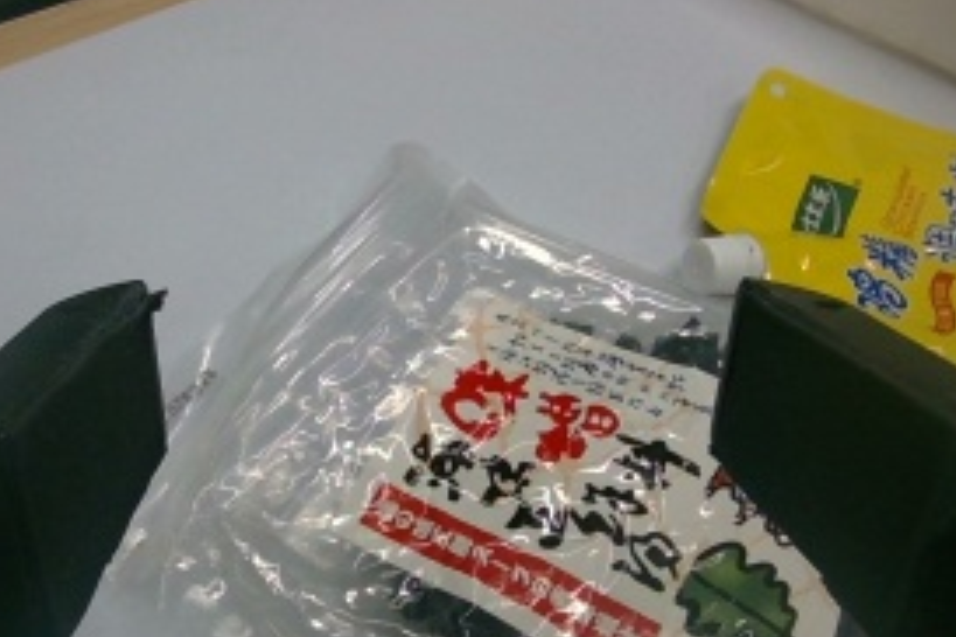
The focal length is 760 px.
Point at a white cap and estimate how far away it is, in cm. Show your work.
Position in the image: (723, 260)
Endpoints: (723, 236), (723, 292)
Size in the image = 292 - 236 = 56 px
Physical size ≈ 2.0 cm
Depth = focal length × physical size / size in the image = 760 × 2.0 / 56 = 27.1 cm
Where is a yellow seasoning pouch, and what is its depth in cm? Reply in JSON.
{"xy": [950, 232], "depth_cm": 28.7}
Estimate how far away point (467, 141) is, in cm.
33.3
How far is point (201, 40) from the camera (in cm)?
37.7
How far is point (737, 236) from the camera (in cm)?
26.6
